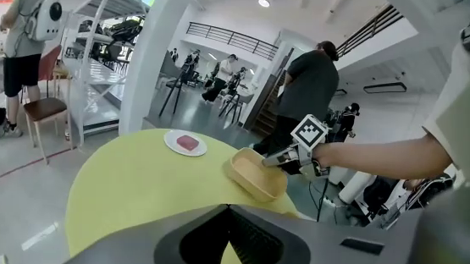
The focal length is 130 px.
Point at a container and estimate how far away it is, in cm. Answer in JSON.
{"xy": [263, 182], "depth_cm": 39.3}
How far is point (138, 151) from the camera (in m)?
0.297
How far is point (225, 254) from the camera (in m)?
0.186
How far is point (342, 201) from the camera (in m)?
1.605
